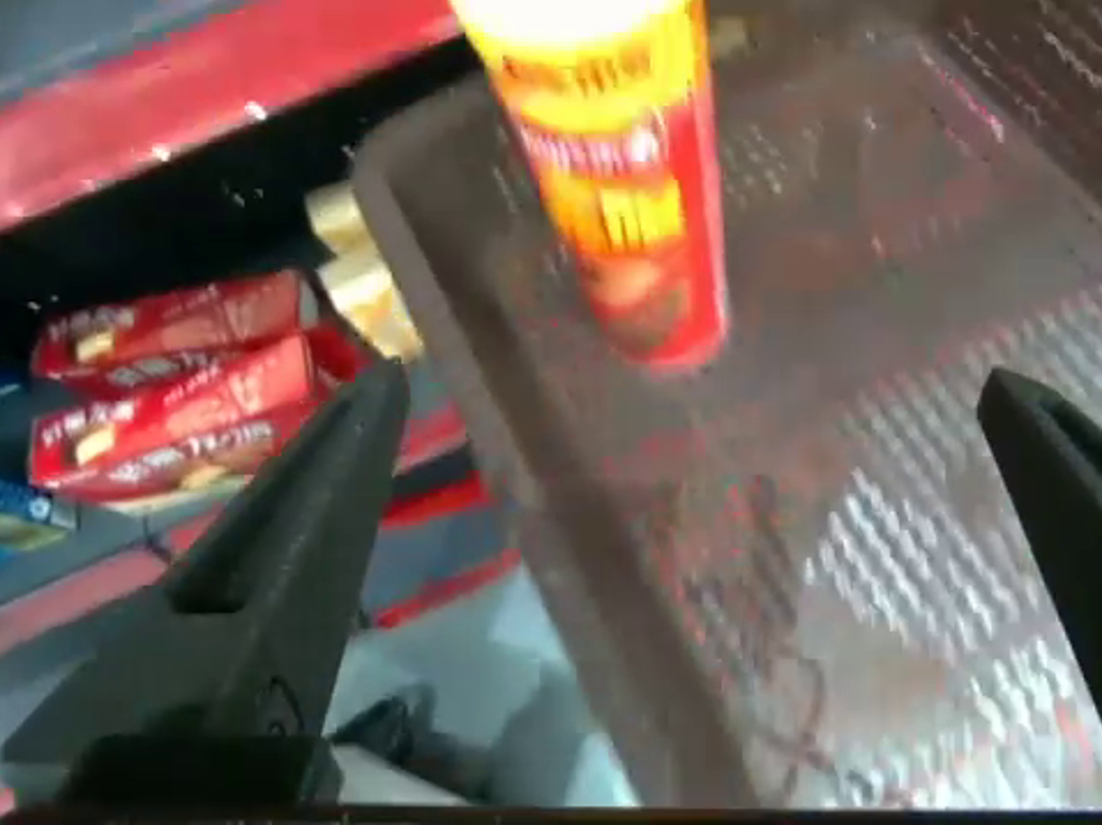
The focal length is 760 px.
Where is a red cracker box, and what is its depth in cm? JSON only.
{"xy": [192, 432], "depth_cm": 57.7}
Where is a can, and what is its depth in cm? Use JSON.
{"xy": [595, 61], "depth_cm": 20.3}
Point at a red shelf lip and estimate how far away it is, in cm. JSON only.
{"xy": [109, 123], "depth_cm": 33.6}
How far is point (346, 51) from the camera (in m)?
0.348
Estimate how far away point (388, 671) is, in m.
1.073
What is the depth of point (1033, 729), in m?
0.334
